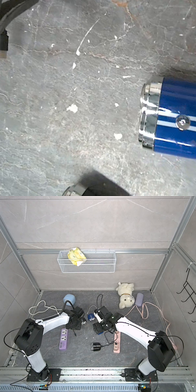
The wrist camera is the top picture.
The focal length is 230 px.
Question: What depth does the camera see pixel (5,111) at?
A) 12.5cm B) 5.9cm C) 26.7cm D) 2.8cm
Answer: C

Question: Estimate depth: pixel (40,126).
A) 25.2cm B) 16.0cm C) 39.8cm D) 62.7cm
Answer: A

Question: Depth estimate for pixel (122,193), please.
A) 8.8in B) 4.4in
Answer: A

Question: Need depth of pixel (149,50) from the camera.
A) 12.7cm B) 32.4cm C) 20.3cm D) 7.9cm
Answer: C

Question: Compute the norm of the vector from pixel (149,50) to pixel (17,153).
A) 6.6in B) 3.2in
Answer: A

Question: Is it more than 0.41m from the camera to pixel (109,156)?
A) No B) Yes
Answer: A

